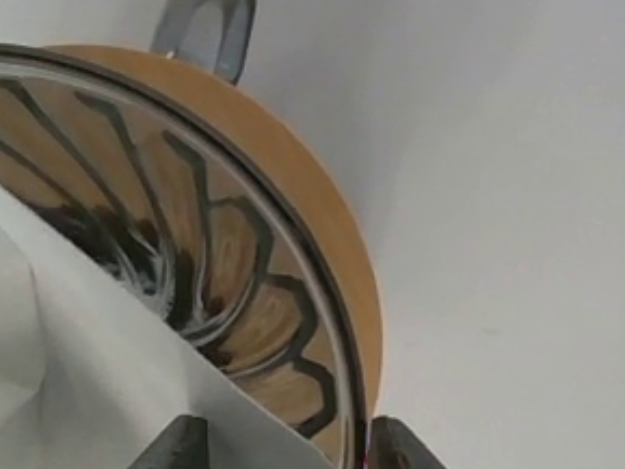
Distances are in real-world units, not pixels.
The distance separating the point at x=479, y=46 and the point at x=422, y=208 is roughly 51 mm.
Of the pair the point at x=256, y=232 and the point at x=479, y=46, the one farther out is the point at x=479, y=46.
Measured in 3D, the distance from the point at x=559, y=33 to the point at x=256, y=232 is 166 mm.
